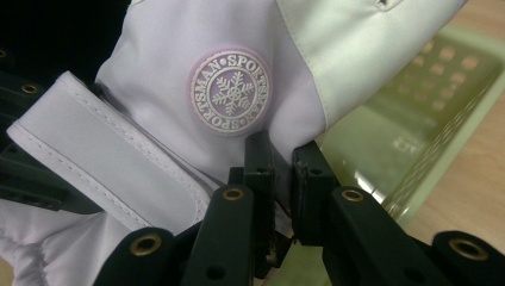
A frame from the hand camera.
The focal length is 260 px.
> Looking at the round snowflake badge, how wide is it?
about 2.5 cm
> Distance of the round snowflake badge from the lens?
about 8.0 cm
